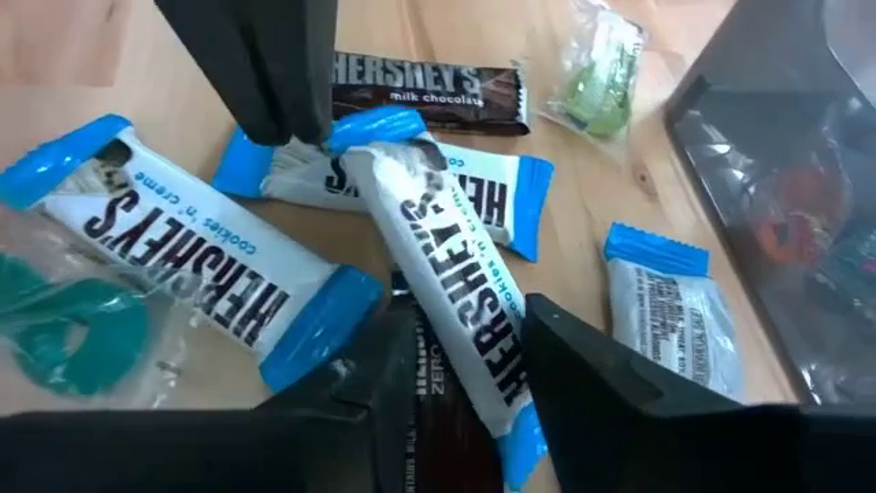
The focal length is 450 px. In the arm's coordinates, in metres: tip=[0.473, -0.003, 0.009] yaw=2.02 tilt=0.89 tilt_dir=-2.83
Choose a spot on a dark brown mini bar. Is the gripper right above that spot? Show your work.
Dark brown mini bar: at (427, 92)
Spot straight below the gripper: (478, 318)
Gap right in the image: about -0.014 m
Gap up in the image: about 0.074 m
Image right, in the arm's axes = (cos(yaw), sin(yaw)) = (cos(2.02), sin(2.02)) = (-0.434, 0.901)
Image up, in the arm's axes = (-sin(yaw), cos(yaw)) = (-0.901, -0.434)
Move = gap right * image right + gap up * image up = -0.014 * (-0.434, 0.901) + 0.074 * (-0.901, -0.434) = (-0.061, -0.045) m
New position = tip + move = (0.473, -0.003) + (-0.061, -0.045) = (0.412, -0.048) m
Length of the move = sqrt((-0.061)^2 + (-0.045)^2) = 0.076 m
Lined up (within 0.02 m)? 0.076 >= 0.02, so no
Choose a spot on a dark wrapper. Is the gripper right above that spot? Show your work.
Dark wrapper: at (427, 377)
Spot straight below the gripper: (478, 318)
Gap right in the image: about -0.012 m
Gap up in the image: about -0.014 m
Image right, in the arm's axes = (cos(yaw), sin(yaw)) = (cos(2.02), sin(2.02)) = (-0.434, 0.901)
Image up, in the arm's axes = (-sin(yaw), cos(yaw)) = (-0.901, -0.434)
Move = gap right * image right + gap up * image up = -0.012 * (-0.434, 0.901) + (-0.014) * (-0.901, -0.434) = (0.018, -0.005) m
New position = tip + move = (0.473, -0.003) + (0.018, -0.005) = (0.491, -0.008) m
Length of the move = sqrt(0.018^2 + (-0.005)^2) = 0.019 m
Lined up (within 0.02 m)? 0.019 < 0.02, so yes
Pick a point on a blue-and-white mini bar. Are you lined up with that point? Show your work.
Blue-and-white mini bar: at (459, 322)
Spot straight below the gripper: (478, 318)
Gap right in the image: about -0.007 m
Gap up in the image: about -0.005 m
Image right, in the arm's axes = (cos(yaw), sin(yaw)) = (cos(2.02), sin(2.02)) = (-0.434, 0.901)
Image up, in the arm's axes = (-sin(yaw), cos(yaw)) = (-0.901, -0.434)
Move = gap right * image right + gap up * image up = -0.007 * (-0.434, 0.901) + (-0.005) * (-0.901, -0.434) = (0.008, -0.004) m
New position = tip + move = (0.473, -0.003) + (0.008, -0.004) = (0.481, -0.007) m
Length of the move = sqrt(0.008^2 + (-0.004)^2) = 0.009 m
Lined up (within 0.02 m)? 0.009 < 0.02, so yes
